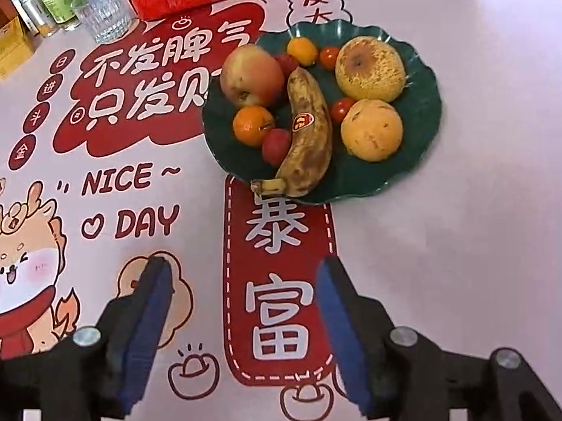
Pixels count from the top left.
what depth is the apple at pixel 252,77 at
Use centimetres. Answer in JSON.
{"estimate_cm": 34.3}

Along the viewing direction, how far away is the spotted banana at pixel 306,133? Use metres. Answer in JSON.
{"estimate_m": 0.309}

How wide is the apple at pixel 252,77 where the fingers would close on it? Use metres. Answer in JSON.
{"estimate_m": 0.062}

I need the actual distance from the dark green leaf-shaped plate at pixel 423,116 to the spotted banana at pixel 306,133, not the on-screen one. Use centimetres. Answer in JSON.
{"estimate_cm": 11.3}

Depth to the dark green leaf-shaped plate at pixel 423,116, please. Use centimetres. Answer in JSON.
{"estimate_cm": 31.0}

